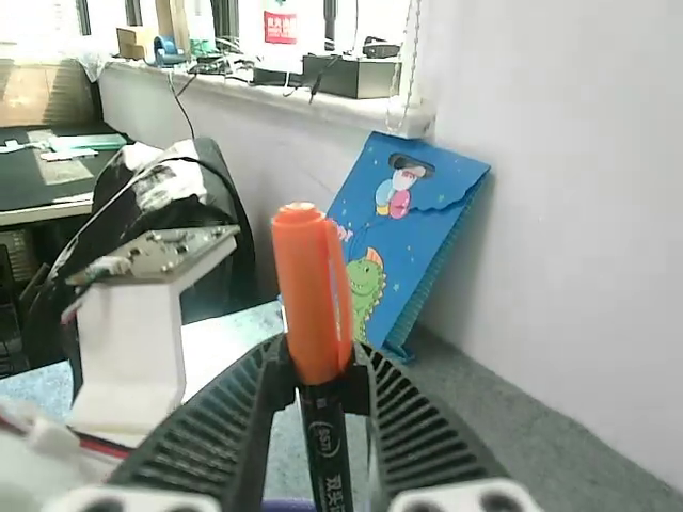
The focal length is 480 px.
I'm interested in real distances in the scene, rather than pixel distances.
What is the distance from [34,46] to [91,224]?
1.34 m

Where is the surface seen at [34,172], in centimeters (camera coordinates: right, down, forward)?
(-77.8, -20.7, 118.3)

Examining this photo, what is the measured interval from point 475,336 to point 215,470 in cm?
51.2

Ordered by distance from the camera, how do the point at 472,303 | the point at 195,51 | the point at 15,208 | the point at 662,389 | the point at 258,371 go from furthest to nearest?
the point at 195,51 → the point at 15,208 → the point at 472,303 → the point at 662,389 → the point at 258,371

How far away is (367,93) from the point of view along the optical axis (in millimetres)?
663

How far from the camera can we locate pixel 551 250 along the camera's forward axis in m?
0.47

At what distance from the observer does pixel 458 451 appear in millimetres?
86

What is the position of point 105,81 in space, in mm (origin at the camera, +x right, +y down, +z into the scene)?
(-915, -649, 1791)

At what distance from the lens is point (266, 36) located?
85.9cm

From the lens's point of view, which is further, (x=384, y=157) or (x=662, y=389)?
(x=384, y=157)

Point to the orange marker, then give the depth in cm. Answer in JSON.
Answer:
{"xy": [310, 309], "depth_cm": 11.3}

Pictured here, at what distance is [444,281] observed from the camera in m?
0.58

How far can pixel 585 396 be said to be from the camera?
465 millimetres

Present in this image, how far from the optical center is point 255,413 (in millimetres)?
97

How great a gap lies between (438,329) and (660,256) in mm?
275

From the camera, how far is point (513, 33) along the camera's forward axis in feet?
1.50

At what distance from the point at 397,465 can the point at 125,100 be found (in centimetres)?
181.3

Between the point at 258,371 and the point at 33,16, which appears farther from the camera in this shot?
the point at 33,16
